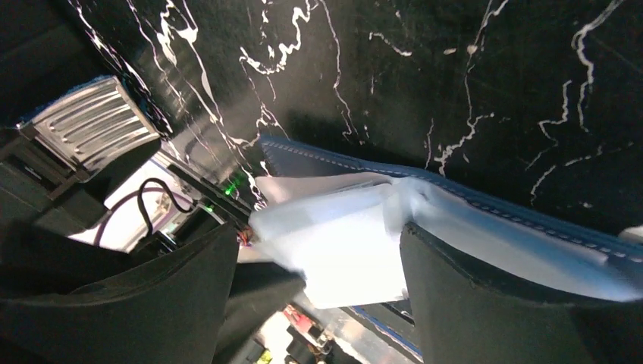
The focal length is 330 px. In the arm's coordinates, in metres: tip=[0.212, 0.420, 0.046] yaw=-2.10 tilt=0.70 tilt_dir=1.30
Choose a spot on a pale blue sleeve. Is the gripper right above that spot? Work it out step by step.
Pale blue sleeve: pixel (334, 254)
Where the gripper would land: (317, 227)
Error right in the picture ≈ 0.012 m
Error up in the picture ≈ -0.010 m
Picture right, in the arm's axes = (cos(yaw), sin(yaw)) = (cos(-2.10), sin(-2.10)) = (-0.505, -0.863)
Picture up, in the arm's axes = (-sin(yaw), cos(yaw)) = (0.863, -0.505)
Move = error right · picture right + error up · picture up = 0.012 · (-0.505, -0.863) + (-0.010) · (0.863, -0.505) = (-0.015, -0.005) m
Goal = tip + move = (0.212, 0.420) + (-0.015, -0.005) = (0.197, 0.415) m
Distance to move = √((-0.015)² + (-0.005)²) = 0.016 m
Lined up (within 0.02 m)? 0.016 < 0.02, so yes
